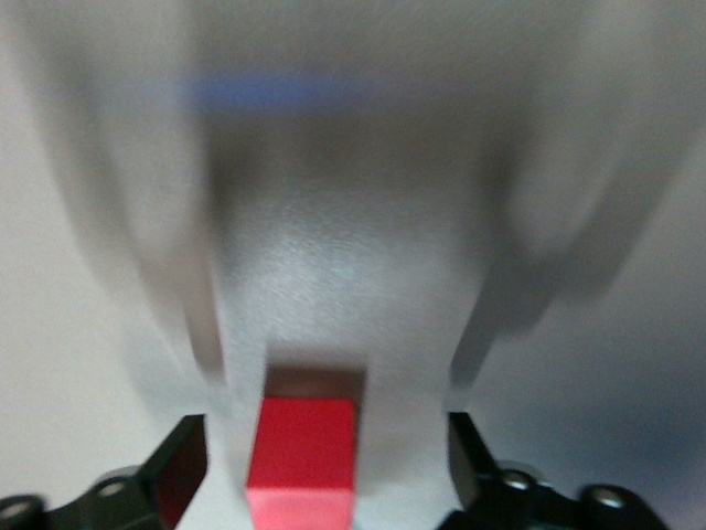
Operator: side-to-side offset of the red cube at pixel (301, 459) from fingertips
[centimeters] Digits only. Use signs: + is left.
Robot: +0.8
